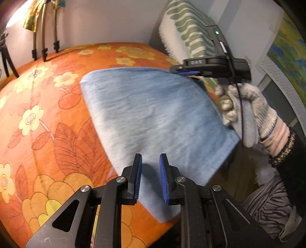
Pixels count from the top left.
> Need depth of the surface at (127, 214) from the camera. In millimeters, please.
111 millimeters
> What's the range from the camera to the surface at (230, 95) (millimeters)?
176 millimeters
> If you measured from the camera, would the surface at (151, 43) or the surface at (206, 63) be closer?
The surface at (206, 63)
> what's the real distance the surface at (206, 63) to the surface at (151, 43)
In millimeters, please.
648 millimeters
